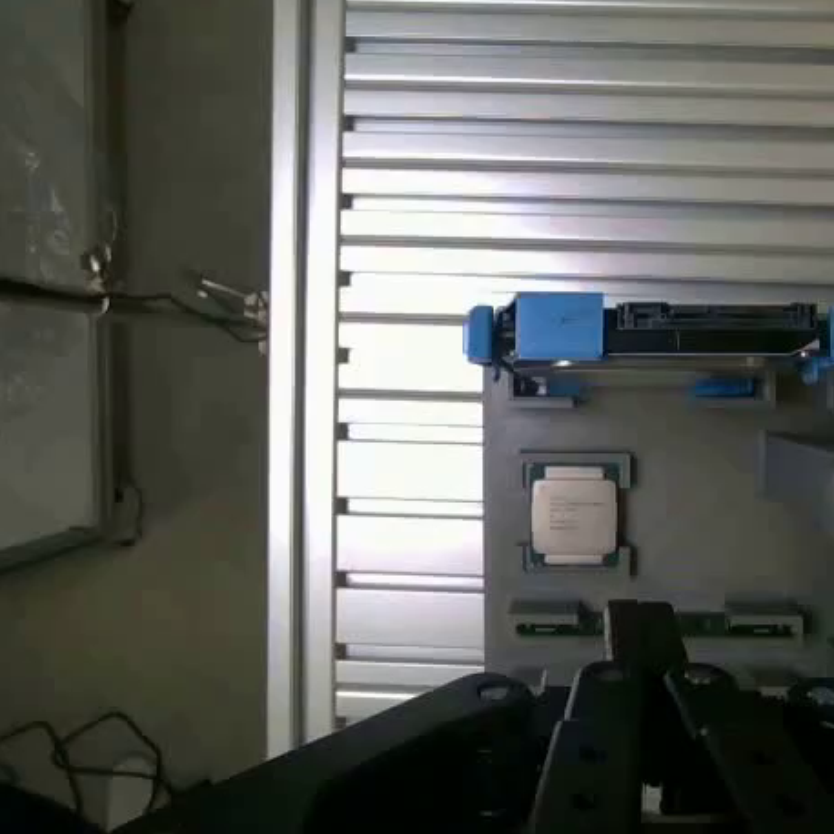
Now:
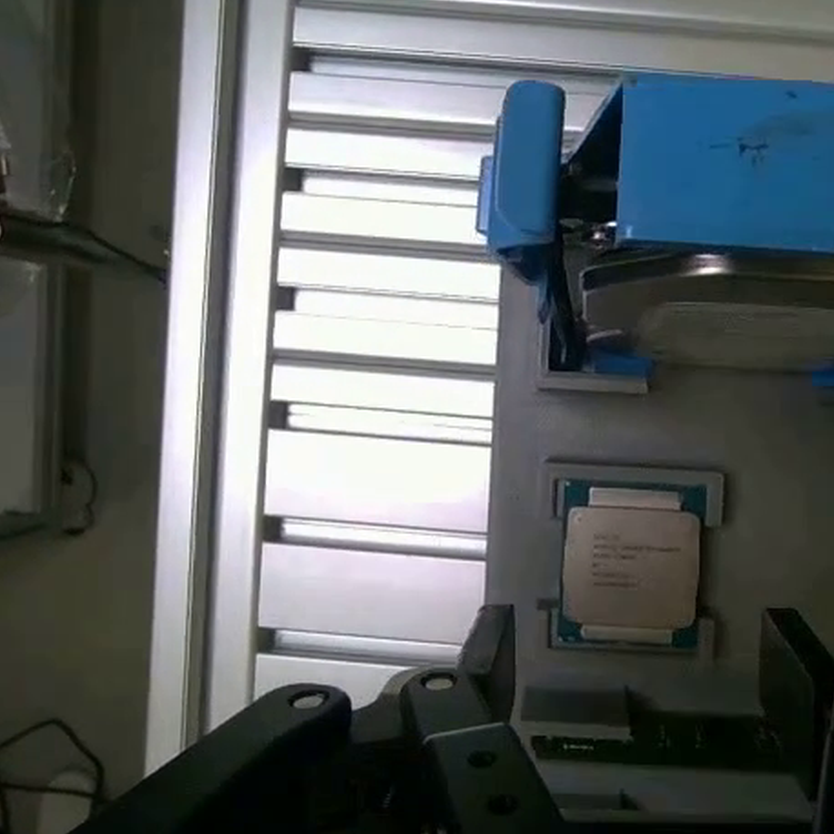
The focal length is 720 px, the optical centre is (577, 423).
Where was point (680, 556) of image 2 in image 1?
[604, 507]
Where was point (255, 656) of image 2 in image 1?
[336, 590]
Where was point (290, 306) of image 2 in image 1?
[347, 360]
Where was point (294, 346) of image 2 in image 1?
[352, 386]
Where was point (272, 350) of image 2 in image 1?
[338, 390]
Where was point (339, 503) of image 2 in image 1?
[386, 487]
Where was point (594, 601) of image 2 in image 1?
[552, 539]
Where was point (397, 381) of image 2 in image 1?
[420, 405]
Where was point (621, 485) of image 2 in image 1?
[565, 464]
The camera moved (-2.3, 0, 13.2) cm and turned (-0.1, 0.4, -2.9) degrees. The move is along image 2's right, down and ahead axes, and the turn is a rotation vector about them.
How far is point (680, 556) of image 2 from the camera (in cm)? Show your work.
Match in image 1: (604, 507)
Lens distortion: small
Corrected for the turn = (604, 507) rotated by (0.1, -0.4, 2.9) degrees = (595, 507)
Parallax in x = 595 - 680 = -85 px
Pixels from centre = 595 - 577 = 18 px
Depth = (focal length * move right - pixels from centre * move ahead) / parallax = (720 * (-2.3) - 18 * 13.2) / (-85) = (-1656 - 237.6) / (-85) = -1893.6 / (-85) = 22.3 cm
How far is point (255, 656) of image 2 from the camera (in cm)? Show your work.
Match in image 1: (336, 590)
Lens distortion: small
Corrected for the turn = (336, 590) rotated by (0.1, -0.4, 2.9) degrees = (322, 577)
Parallax in y = 577 - 656 = -79 px
Pixels from centre = 577 - 423 = 154 px
Depth = (focal length * move down - pixels from centre * move ahead) / parallax = (720 * 0 - 154 * 13.2) / (-79) = (0 - 2032.8) / (-79) = -2032.8 / (-79) = 25.7 cm
